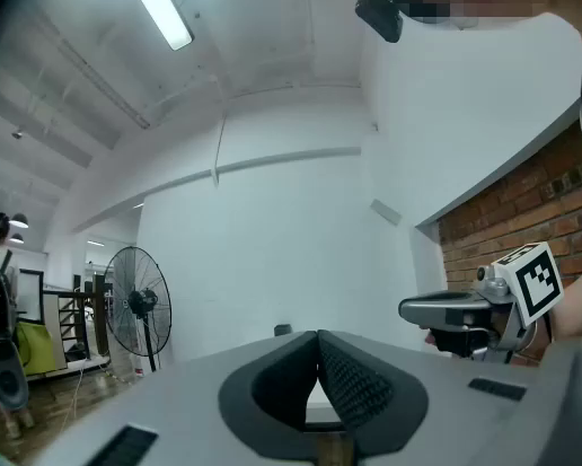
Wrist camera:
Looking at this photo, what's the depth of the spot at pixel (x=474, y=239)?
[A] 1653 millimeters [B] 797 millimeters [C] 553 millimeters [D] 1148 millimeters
C
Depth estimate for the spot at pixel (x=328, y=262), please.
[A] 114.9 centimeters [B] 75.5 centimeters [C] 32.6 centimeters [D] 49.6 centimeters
A
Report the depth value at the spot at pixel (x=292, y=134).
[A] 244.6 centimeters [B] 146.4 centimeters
B
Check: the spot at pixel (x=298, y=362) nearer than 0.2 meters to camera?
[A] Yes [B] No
A
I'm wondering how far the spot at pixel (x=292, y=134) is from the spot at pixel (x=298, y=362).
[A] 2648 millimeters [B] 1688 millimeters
B
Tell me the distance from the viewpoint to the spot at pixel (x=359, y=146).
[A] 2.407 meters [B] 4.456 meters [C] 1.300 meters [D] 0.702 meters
C
